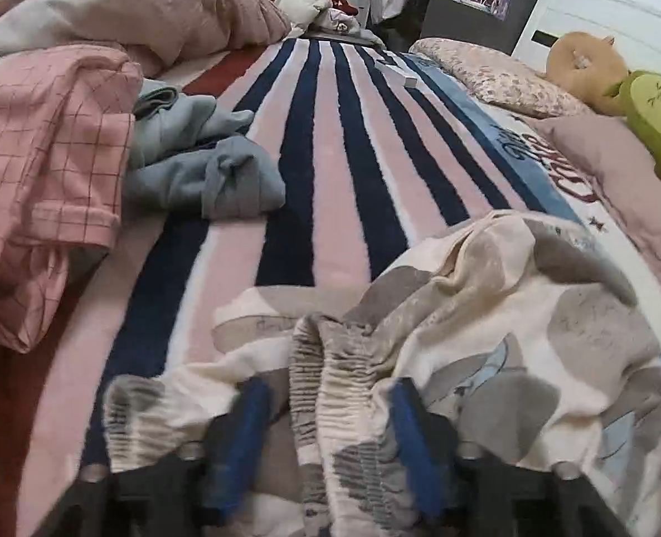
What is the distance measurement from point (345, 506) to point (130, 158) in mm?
225

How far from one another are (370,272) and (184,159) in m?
0.146

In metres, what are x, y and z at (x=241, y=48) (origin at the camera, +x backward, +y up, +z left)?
(-0.691, 0.543, 0.214)

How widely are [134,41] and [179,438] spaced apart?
587mm

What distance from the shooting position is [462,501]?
58 mm

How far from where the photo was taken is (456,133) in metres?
0.460

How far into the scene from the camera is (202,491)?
0.061 m

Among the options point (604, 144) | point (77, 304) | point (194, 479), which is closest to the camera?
point (194, 479)

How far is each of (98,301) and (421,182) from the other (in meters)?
0.286

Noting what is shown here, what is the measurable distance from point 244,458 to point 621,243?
485mm

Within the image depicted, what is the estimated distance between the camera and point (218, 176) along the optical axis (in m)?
0.211

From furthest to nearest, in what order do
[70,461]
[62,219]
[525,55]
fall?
1. [525,55]
2. [62,219]
3. [70,461]

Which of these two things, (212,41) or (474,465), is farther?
(212,41)

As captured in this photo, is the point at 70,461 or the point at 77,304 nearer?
the point at 70,461

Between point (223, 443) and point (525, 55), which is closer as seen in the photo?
point (223, 443)

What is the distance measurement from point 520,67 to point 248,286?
4.078 feet

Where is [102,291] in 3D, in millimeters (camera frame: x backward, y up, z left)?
(-167, -11, 132)

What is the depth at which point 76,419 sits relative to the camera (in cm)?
11.3

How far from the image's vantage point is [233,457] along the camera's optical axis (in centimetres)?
7.3

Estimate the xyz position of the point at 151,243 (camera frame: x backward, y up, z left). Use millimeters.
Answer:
(-201, 18, 116)

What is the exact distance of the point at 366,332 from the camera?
143mm

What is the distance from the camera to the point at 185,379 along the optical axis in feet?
0.414

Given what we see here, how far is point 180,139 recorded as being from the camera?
0.231 m
